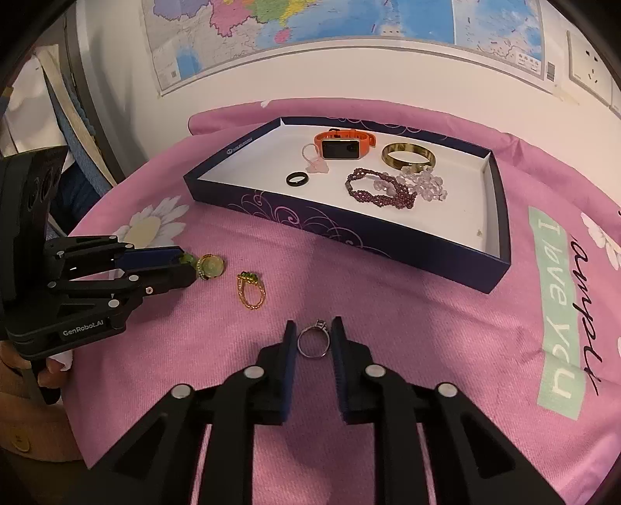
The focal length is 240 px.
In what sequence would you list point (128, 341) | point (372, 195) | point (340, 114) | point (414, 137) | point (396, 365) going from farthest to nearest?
point (340, 114) > point (414, 137) > point (372, 195) > point (128, 341) > point (396, 365)

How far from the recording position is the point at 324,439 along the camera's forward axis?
0.092 meters

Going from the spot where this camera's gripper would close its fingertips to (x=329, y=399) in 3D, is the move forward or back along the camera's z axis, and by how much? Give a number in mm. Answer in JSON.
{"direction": "back", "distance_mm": 25}

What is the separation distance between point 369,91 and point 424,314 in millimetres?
345

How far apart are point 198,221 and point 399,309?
0.195 meters

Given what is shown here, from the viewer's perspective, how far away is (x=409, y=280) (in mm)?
141

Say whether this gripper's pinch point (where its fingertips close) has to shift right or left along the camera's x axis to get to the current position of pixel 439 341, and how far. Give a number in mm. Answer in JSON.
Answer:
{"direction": "right", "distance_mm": 69}

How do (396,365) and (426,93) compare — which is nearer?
(396,365)

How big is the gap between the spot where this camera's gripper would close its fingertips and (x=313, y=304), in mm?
19

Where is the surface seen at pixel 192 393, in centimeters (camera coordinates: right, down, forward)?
(-3.9, 4.0, 6.2)

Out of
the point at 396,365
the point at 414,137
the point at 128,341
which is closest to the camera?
the point at 396,365

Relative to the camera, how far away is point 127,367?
122mm

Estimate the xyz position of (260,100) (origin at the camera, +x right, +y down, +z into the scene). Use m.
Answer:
(-0.105, -0.344, 0.390)

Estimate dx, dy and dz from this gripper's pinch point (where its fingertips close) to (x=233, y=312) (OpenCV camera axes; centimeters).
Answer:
(-5.0, -0.9, 1.4)

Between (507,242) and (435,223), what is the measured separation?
6.4 centimetres

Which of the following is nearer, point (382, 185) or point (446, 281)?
point (446, 281)

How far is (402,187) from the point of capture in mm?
188

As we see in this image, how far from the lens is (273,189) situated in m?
0.224

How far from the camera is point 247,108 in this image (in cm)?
39.8

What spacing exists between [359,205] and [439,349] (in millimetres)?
129

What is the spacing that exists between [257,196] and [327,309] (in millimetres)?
103

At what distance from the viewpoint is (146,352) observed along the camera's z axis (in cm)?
12.9

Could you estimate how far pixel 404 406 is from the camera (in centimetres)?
6.0

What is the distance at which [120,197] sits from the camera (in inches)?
12.25

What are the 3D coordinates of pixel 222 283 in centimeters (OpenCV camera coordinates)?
(-6.3, 1.0, 16.0)

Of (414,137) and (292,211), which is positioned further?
(414,137)

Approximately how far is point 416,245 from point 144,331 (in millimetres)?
196
